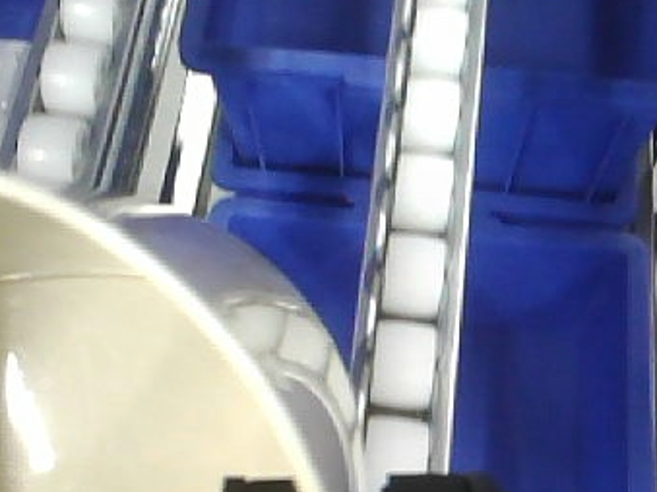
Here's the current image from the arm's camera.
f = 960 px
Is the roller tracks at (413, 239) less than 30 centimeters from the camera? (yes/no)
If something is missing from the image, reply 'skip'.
no
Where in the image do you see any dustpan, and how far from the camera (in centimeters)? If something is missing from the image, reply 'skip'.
skip
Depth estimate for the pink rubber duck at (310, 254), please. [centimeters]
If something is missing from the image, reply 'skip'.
skip
